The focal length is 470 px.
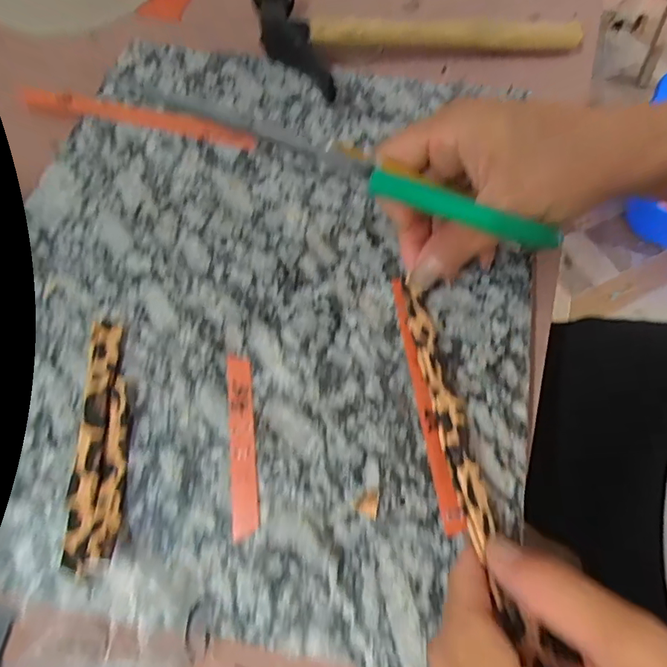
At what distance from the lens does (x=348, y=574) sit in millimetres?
201

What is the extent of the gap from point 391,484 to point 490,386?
0.233 ft

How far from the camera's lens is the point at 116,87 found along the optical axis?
1.092ft

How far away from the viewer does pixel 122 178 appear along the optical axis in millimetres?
298

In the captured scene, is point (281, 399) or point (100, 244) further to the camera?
point (100, 244)

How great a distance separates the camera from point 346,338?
0.251 meters

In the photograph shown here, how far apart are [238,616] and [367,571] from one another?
0.182 feet

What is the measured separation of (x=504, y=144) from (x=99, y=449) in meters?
0.228

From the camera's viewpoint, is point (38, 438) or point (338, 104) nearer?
point (38, 438)

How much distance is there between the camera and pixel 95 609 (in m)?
0.193

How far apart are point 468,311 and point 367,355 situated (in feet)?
0.201

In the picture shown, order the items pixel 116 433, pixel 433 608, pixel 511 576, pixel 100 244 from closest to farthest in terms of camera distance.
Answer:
1. pixel 511 576
2. pixel 433 608
3. pixel 116 433
4. pixel 100 244

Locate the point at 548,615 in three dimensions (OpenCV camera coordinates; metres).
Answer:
(0.071, 0.094, 0.157)

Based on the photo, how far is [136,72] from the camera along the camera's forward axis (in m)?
0.344

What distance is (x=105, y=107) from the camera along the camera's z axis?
32.5 cm

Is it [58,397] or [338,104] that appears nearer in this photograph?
[58,397]

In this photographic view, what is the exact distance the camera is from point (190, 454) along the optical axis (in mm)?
222

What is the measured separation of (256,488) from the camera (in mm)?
216

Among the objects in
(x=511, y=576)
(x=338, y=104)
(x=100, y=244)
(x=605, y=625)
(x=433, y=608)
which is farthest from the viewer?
(x=338, y=104)

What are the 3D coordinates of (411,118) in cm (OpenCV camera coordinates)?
(5.3, -14.6, 32.0)

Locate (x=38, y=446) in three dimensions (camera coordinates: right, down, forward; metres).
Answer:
(-0.139, 0.053, 0.224)

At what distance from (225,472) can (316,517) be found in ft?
0.154

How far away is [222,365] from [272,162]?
0.141 meters
